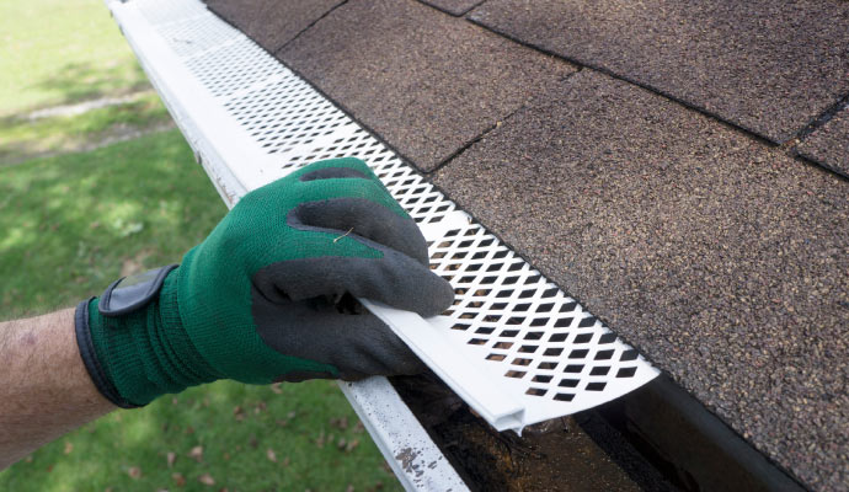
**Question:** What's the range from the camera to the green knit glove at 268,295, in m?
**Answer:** 0.389 m.

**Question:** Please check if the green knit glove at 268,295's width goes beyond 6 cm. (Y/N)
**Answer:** Y.

